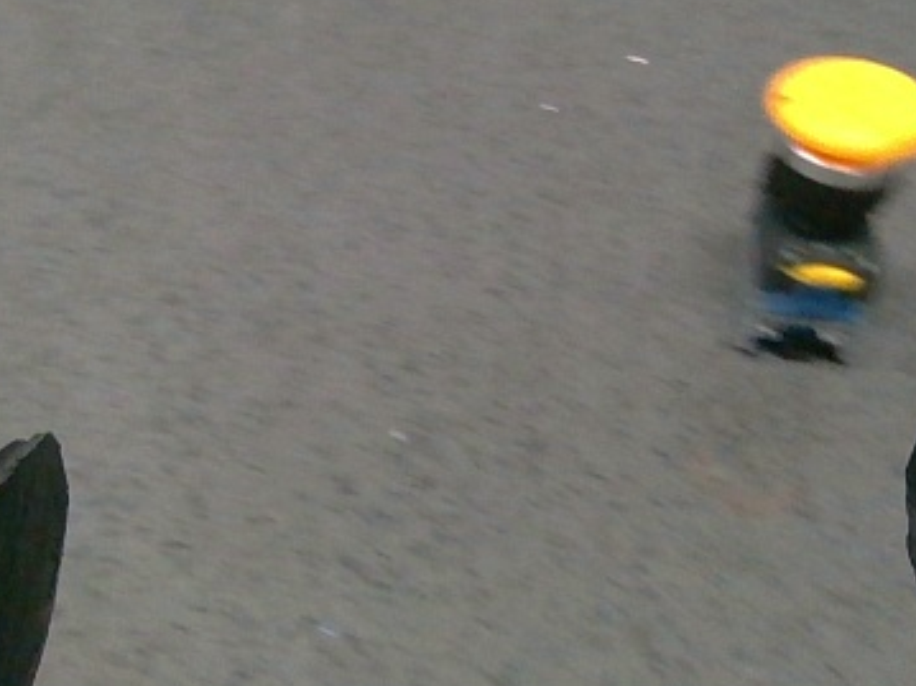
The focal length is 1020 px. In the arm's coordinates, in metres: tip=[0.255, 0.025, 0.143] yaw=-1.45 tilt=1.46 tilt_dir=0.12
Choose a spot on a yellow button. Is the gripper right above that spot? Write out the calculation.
Yellow button: at (853, 113)
Where the gripper would land: below the picture
Gap right in the picture: about 0.108 m
Gap up in the picture: about 0.150 m
Picture right, in the arm's axes = (cos(yaw), sin(yaw)) = (cos(-1.45), sin(-1.45)) = (0.121, -0.993)
Picture up, in the arm's axes = (-sin(yaw), cos(yaw)) = (0.993, 0.121)
Move = gap right * picture right + gap up * picture up = 0.108 * (0.121, -0.993) + 0.150 * (0.993, 0.121) = (0.162, -0.089) m
Target = tip + move = (0.255, 0.025) + (0.162, -0.089) = (0.417, -0.064) m
Length of the move = sqrt(0.162^2 + (-0.089)^2) = 0.185 m
Lined up (within 0.02 m)? 0.185 >= 0.02, so no
